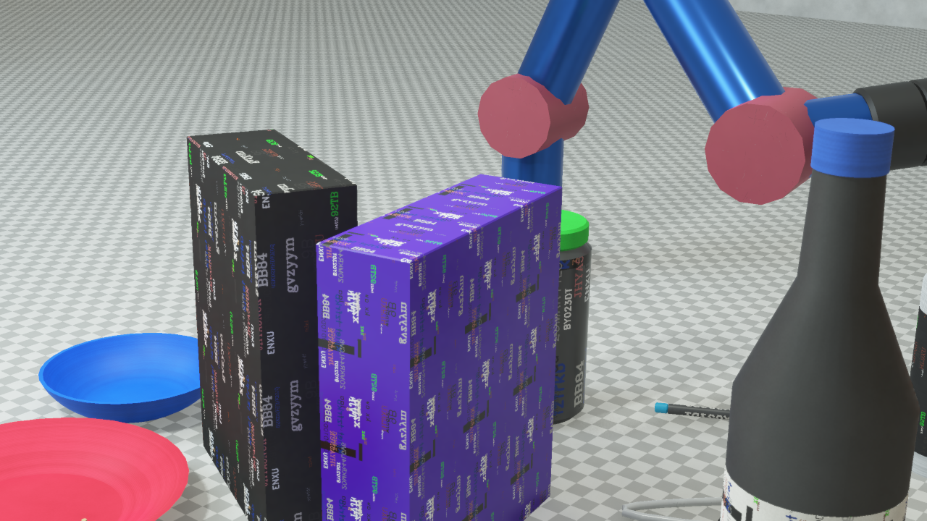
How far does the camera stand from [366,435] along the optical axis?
0.671 metres

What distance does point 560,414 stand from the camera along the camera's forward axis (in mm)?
928

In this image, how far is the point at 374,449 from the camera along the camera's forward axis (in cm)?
67.0

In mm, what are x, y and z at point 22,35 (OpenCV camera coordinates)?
(-926, -473, 2694)

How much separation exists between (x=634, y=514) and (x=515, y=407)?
4.47 inches

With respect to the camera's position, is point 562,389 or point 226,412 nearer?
point 226,412

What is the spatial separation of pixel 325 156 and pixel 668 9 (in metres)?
0.759

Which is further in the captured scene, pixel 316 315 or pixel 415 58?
pixel 415 58

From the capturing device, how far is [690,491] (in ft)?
2.763

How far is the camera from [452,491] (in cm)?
70.9

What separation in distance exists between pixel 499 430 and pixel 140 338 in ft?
1.245

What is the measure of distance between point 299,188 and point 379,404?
0.131m

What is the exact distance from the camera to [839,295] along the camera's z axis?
1.660ft

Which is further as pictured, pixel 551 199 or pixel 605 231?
pixel 605 231

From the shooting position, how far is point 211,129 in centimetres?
185.8

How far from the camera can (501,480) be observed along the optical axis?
0.763 m

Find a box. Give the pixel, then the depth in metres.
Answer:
(441, 356), 0.671 metres

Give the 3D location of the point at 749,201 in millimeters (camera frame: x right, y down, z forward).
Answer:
(215, -44, 965)
